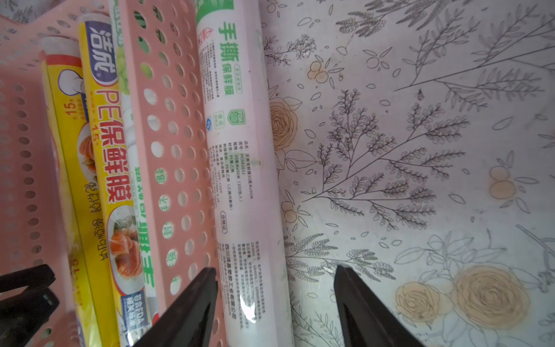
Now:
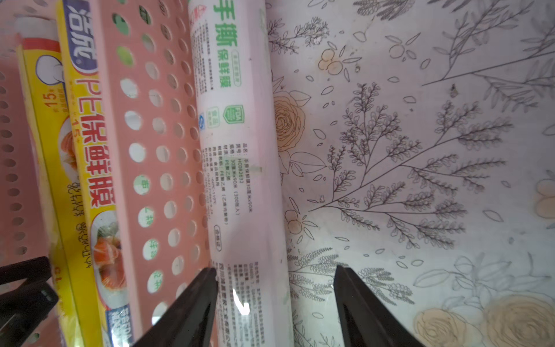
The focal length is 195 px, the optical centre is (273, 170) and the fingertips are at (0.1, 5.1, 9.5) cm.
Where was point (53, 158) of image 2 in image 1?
[73, 161]
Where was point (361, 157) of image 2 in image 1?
[346, 153]
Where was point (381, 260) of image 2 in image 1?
[366, 242]
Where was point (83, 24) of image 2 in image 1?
[102, 43]
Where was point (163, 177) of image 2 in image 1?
[176, 171]
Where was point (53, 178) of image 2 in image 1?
[72, 179]
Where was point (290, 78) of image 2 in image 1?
[284, 86]
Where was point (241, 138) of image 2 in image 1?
[242, 137]
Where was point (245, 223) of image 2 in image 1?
[247, 209]
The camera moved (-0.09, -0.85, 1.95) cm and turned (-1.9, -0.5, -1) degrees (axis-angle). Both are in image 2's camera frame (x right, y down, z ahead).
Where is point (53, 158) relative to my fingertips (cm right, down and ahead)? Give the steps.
Match in image 1: (73, 161)
Lens distortion: small
Without the rotation = (73, 161) rotated by (1.9, 0.5, 1) degrees = (76, 151)
Disparity in x = 76 - 53 = 23 px
Pixels from centre = 76 - 273 = -197 px
Depth = (focal length · move right - pixels from centre · move ahead) / disparity = (195 · (-0.09) - (-197) · 1.95) / 23 = (-17.55 - (-384.15)) / 23 = 366.6 / 23 = 15.9 cm
Right of the camera = (x - centre x) · depth / focal length = (53 - 273) · 15.9 / 195 = -17.9 cm
Down from the camera = (y - centre y) · depth / focal length = (158 - 170) · 15.9 / 195 = -1.0 cm
From the fingertips = (right, down, depth) - fingertips = (-17.9, -1.0, 15.9) - (0.1, 5.1, 9.5) = (-18.0, -6.1, 6.4) cm
Would the fingertips close on that exact spot? no
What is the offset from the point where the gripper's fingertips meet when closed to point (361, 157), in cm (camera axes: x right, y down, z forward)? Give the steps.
Match in image 1: (346, 153)
Lens distortion: small
Without the rotation = (346, 153) rotated by (1.9, 0.5, 1) degrees = (349, 148)
Disparity in x = 349 - 361 = -12 px
Pixels from centre = 349 - 273 = 76 px
Depth = (focal length · move right - pixels from centre · move ahead) / disparity = (195 · (-0.09) - 76 · 1.95) / (-12) = (-17.55 - 148.2) / (-12) = -165.75 / (-12) = 13.8 cm
Right of the camera = (x - centre x) · depth / focal length = (361 - 273) · 13.8 / 195 = 6.2 cm
Down from the camera = (y - centre y) · depth / focal length = (157 - 170) · 13.8 / 195 = -0.9 cm
From the fingertips = (right, down, depth) - fingertips = (6.2, -0.9, 13.8) - (0.1, 5.1, 9.5) = (6.1, -6.0, 4.3) cm
Would the fingertips close on that exact spot? no
